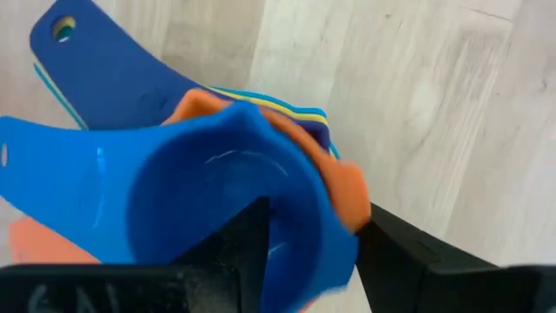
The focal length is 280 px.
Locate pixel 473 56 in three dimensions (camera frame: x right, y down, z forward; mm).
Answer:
(109, -58, 159)

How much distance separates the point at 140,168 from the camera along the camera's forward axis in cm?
9.3

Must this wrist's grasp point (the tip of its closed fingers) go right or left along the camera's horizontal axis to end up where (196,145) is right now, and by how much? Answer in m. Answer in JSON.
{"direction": "left", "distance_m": 0.039}

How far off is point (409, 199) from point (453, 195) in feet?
0.09

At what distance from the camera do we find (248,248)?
6.8 centimetres

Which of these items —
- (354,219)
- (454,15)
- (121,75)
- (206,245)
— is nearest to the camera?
(206,245)

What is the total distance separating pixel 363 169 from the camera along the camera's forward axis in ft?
0.53

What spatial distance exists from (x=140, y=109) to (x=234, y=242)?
3.66 inches

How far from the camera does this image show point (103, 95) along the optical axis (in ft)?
0.44

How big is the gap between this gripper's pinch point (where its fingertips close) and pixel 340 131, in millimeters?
65

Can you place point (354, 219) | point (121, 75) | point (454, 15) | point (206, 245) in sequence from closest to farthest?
point (206, 245) → point (354, 219) → point (121, 75) → point (454, 15)

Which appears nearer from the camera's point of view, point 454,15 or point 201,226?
point 201,226

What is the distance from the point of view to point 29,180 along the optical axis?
0.328 ft

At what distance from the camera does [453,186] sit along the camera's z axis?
0.551 ft

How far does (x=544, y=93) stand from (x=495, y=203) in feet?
0.23

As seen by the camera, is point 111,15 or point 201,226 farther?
point 111,15

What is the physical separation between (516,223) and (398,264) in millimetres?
160

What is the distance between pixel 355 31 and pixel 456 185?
10.8 centimetres

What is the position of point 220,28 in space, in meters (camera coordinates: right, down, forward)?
(-0.031, -0.068, 0.147)

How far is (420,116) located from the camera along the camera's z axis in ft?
0.53

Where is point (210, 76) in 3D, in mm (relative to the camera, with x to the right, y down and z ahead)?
(-36, -44, 150)

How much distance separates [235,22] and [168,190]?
9.6cm

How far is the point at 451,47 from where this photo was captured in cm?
15.7

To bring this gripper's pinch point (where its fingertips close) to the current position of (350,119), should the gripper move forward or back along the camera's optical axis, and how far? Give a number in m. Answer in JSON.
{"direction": "forward", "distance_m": 0.049}

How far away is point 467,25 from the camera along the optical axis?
15.6 cm

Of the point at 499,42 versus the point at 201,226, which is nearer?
the point at 201,226

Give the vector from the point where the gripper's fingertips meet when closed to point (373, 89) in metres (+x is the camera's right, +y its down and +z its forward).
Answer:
(0.041, -0.057, 0.048)
